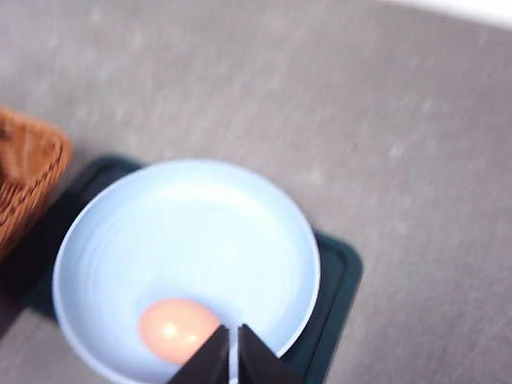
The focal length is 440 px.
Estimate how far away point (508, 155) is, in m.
0.443
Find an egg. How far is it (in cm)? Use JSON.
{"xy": [175, 325], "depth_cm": 28.9}
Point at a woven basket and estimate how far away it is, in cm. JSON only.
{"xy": [23, 162], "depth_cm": 39.1}
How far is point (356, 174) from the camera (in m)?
0.427
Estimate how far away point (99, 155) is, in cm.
43.5
